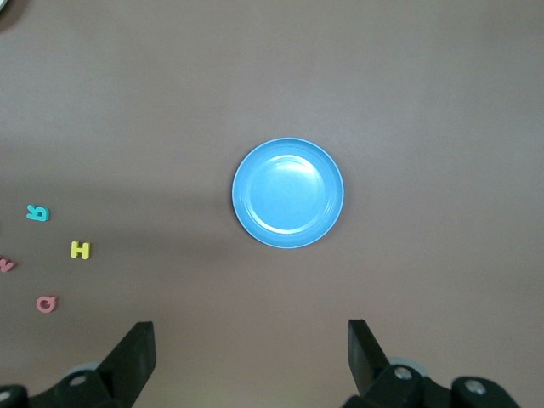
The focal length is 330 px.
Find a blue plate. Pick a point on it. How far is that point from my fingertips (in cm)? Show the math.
Where the fingertips would meet: pixel (252, 325), depth ≈ 16.4 cm
Blue plate: pixel (287, 186), depth ≈ 60.0 cm
Ahead = object depth - fingertip depth = 60.0 - 16.4 = 43.6 cm
Right of the fingertips ≈ 3.6 cm
Down from the fingertips ≈ -9.4 cm
Distance = sqrt(ahead^2 + right^2 + down^2) = sqrt(43.6^2 + 3.6^2 + (-9.4)^2) = 44.7 cm
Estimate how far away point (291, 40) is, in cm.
56.5
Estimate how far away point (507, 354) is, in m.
0.661
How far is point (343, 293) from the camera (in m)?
0.634
